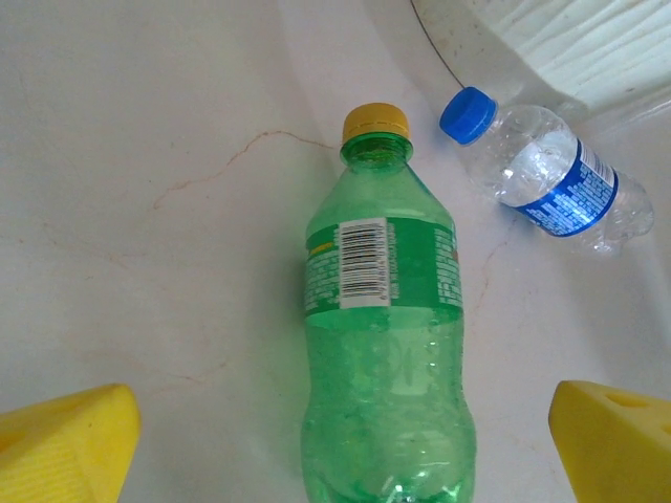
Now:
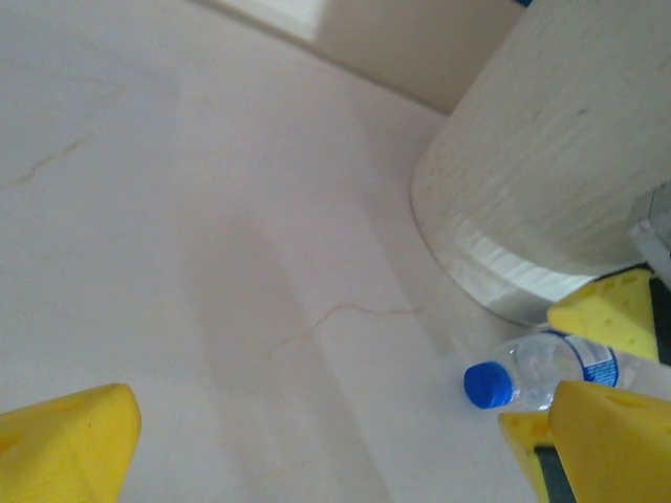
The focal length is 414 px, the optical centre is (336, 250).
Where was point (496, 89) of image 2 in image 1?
out of view
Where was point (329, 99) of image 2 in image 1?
out of view
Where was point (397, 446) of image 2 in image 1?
hidden
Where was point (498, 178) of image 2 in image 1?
out of view
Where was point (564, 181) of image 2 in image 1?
out of view
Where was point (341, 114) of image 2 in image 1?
out of view
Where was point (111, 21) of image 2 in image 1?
out of view
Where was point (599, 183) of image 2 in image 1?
out of view
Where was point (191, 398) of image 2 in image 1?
[1, 286]
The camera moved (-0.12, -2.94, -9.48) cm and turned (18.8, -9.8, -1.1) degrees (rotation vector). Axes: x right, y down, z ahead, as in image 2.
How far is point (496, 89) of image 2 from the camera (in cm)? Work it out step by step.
In image 1: out of view, so can't triangulate
Depth ≈ 29.4 cm
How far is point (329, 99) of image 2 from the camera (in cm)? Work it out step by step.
In image 1: out of view, so can't triangulate
Depth ≈ 42.2 cm
